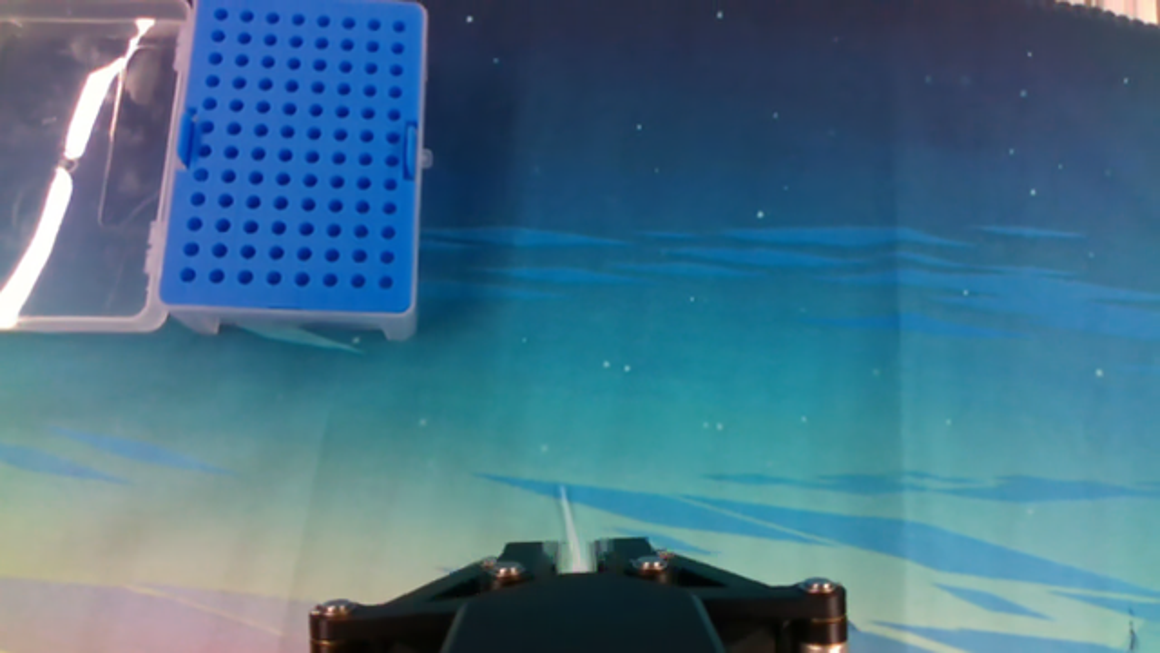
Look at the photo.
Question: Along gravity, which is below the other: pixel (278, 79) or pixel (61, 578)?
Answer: Pixel (61, 578)

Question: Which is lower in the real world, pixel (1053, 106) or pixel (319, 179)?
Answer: Pixel (1053, 106)

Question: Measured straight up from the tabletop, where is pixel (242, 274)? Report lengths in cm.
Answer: 3.0 centimetres

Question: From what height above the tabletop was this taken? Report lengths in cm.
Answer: 30.6 centimetres

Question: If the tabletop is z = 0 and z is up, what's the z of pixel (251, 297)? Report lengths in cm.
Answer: 3.3 centimetres

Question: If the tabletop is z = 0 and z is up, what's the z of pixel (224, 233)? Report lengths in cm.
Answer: 3.0 centimetres

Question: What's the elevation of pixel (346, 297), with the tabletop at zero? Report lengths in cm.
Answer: 3.4 centimetres

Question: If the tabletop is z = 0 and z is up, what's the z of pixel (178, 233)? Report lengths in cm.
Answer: 2.9 centimetres

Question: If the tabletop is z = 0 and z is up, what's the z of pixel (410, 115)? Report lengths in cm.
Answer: 3.5 centimetres

